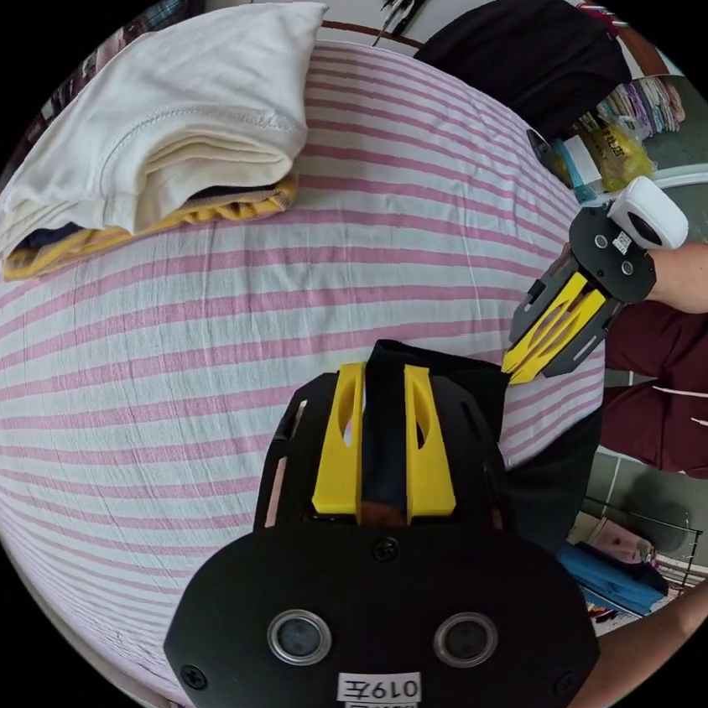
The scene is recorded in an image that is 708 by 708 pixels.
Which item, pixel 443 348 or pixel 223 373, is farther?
pixel 443 348

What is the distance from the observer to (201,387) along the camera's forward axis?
0.20 metres

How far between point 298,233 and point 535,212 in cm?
42.9

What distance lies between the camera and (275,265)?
0.21 metres

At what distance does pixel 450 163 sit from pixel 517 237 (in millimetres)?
156

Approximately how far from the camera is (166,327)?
18.3 centimetres

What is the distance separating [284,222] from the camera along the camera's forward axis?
8.31 inches

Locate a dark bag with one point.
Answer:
(524, 51)

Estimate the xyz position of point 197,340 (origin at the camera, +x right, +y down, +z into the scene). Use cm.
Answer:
(-14.5, -1.4, 19.4)

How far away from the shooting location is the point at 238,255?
201mm

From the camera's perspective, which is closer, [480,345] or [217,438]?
[217,438]

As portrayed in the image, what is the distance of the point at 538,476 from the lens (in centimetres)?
33.7

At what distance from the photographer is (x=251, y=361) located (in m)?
0.21

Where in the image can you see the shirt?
[386,437]

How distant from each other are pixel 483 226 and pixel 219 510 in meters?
0.48

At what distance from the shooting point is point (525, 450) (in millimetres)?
335

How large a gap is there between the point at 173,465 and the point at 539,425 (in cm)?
55.7

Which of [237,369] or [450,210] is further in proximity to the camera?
[450,210]

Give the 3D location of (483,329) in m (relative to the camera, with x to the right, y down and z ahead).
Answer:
(0.171, -0.035, 0.285)
